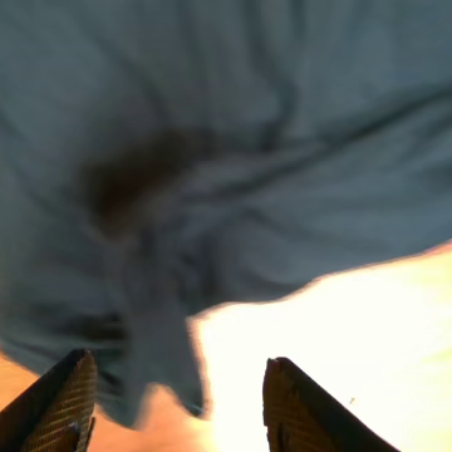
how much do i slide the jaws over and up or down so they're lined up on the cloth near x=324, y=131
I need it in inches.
Right by 3.0 in / up by 0.9 in
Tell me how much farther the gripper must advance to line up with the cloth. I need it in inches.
5.8 in
